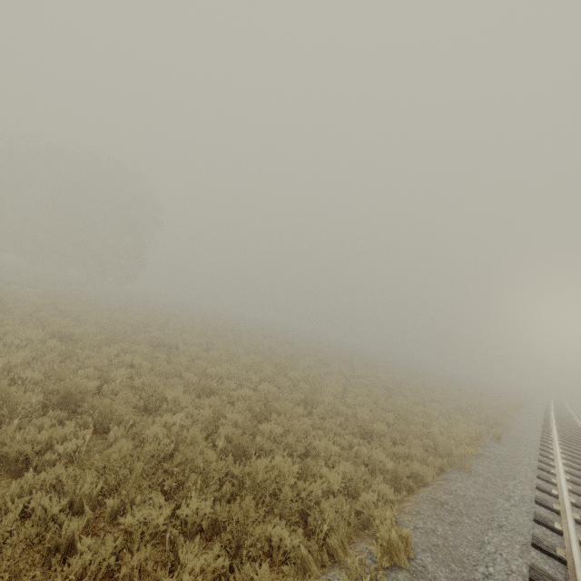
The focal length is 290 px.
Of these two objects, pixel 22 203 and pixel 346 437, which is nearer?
pixel 346 437

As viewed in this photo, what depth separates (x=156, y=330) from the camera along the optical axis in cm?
1595

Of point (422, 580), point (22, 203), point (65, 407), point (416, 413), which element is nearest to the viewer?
point (422, 580)

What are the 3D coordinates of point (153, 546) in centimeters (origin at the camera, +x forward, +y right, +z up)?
(362, -170, -318)

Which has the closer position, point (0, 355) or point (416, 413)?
point (0, 355)

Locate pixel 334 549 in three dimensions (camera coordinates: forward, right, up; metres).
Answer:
(3.88, 0.59, -3.46)

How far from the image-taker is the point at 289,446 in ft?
21.4

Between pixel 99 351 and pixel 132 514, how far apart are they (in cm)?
715

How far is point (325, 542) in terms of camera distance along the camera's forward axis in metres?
4.23

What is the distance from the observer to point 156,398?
7.12 meters

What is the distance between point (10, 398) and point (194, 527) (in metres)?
3.88

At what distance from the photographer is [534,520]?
526 cm

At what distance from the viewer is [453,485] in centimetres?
642

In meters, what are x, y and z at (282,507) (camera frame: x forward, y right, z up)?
(4.53, -0.12, -3.38)

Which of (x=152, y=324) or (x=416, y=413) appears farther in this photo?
(x=152, y=324)

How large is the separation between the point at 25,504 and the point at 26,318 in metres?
11.8

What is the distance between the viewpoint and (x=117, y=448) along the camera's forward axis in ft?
14.6

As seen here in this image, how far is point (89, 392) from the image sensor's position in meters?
6.46

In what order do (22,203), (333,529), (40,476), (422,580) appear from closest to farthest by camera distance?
(422,580)
(40,476)
(333,529)
(22,203)

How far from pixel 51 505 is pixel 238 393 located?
532 centimetres
